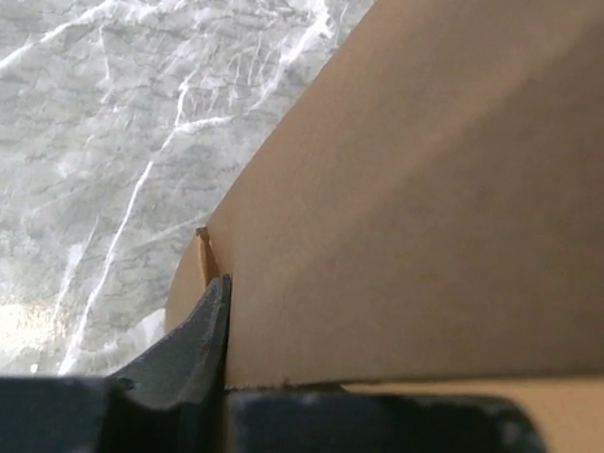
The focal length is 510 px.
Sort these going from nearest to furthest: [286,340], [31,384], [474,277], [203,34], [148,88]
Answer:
[31,384] < [474,277] < [286,340] < [148,88] < [203,34]

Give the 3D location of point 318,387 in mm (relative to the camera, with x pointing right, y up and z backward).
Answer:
(2, -24, -75)

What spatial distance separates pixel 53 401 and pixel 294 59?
0.874ft

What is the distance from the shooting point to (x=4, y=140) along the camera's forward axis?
0.203m

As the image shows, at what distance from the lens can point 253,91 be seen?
26.1 centimetres

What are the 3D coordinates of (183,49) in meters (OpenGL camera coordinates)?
(-0.059, 0.088, -0.251)

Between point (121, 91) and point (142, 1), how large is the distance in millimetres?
53

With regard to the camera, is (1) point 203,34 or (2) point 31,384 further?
(1) point 203,34

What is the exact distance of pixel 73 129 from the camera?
0.216 m

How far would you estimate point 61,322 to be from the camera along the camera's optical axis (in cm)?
19.3

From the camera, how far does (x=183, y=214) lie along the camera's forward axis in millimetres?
226

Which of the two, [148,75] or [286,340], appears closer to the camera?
[286,340]

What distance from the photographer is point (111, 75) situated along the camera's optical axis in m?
0.231

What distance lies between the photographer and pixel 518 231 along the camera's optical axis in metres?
0.062

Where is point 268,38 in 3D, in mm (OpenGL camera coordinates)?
(-19, 102, -275)

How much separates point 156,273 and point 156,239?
1.5 cm

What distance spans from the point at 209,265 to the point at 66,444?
125 millimetres

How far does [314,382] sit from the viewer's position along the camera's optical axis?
7.6cm

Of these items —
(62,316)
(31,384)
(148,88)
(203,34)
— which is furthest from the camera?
(203,34)

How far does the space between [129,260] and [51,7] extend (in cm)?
12.6

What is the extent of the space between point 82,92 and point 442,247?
0.203 meters

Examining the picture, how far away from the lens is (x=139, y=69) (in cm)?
23.8

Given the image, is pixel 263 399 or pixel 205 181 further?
pixel 205 181
